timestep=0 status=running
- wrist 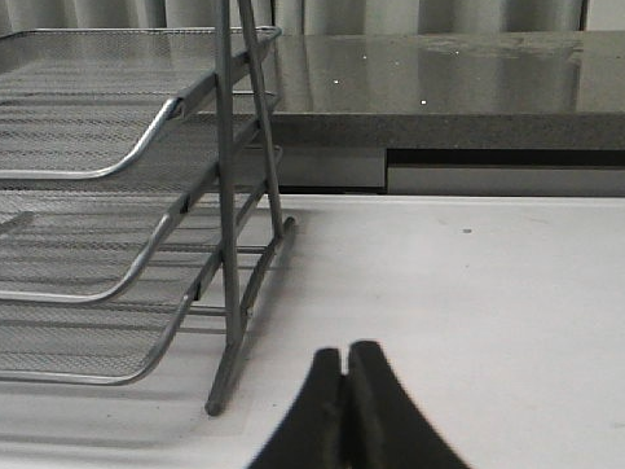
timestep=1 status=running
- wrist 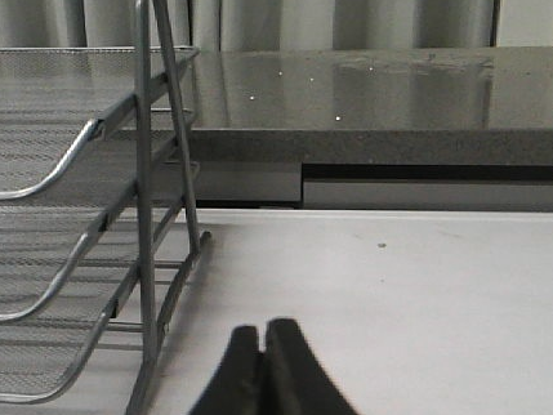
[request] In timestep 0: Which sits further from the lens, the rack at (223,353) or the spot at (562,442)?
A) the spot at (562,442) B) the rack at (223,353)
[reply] B
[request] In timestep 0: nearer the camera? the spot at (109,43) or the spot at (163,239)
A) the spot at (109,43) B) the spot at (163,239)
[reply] B
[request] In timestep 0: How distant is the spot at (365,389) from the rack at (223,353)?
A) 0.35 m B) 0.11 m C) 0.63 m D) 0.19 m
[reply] A
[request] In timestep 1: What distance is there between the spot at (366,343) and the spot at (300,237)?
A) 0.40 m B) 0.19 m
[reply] B
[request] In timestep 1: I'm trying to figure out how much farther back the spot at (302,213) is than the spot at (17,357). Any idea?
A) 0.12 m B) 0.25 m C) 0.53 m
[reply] B
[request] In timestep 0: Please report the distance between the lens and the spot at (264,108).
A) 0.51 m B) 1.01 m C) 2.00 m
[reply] A
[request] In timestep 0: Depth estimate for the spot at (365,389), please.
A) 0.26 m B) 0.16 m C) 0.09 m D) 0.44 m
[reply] C
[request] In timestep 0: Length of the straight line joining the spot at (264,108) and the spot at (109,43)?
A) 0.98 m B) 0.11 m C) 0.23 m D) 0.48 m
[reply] C
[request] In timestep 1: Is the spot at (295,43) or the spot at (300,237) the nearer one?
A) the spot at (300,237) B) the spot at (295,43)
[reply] A
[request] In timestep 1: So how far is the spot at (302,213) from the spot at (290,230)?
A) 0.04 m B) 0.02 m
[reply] A
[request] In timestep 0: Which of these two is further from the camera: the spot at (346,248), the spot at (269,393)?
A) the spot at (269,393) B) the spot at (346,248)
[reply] B
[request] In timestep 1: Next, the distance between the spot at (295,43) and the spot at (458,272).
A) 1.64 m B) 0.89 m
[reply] B
